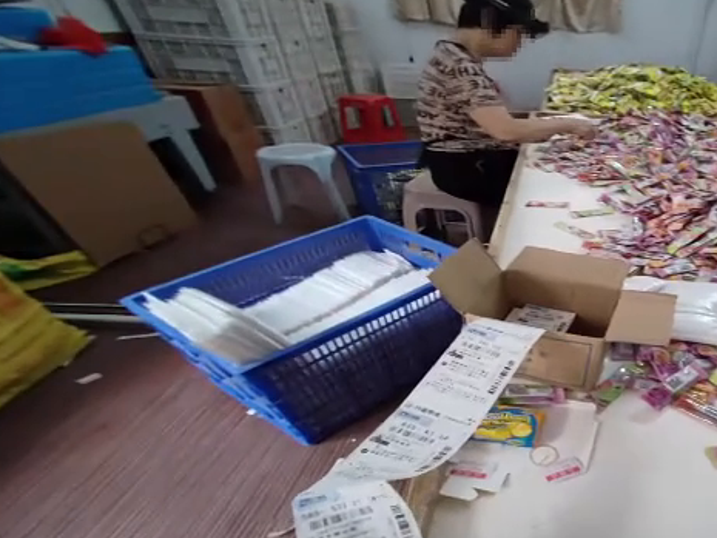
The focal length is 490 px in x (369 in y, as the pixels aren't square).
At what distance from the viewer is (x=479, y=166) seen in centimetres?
169.5

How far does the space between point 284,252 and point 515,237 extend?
79.8cm

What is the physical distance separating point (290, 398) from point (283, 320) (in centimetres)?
32.0

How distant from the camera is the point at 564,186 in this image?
126.5cm

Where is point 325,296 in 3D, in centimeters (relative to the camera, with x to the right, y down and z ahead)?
(-8.0, 10.4, 152.6)

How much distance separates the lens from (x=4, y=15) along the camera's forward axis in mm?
2472

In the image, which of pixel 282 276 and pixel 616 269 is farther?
pixel 282 276

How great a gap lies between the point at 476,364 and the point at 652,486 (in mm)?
251

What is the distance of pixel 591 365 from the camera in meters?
0.527

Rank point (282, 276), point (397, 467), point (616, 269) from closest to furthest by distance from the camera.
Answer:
point (397, 467), point (616, 269), point (282, 276)

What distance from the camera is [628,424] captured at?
1.617 feet

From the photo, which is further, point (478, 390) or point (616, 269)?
point (616, 269)

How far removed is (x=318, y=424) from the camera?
1.377 metres

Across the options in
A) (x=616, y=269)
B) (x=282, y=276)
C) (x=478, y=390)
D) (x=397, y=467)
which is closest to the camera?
(x=397, y=467)

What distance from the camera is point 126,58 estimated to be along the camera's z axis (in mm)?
2818

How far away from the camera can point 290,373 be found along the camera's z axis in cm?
124.1

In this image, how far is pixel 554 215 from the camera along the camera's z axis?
1.102 m

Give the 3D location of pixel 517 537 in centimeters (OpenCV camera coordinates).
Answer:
(13.1, 33.3, 42.0)

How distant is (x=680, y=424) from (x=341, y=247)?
1.349 metres

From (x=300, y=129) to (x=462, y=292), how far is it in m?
3.705

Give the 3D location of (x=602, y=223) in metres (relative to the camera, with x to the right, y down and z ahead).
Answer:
(0.509, -0.146, 1.016)

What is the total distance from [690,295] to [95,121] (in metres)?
2.600

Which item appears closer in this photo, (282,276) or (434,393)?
(434,393)
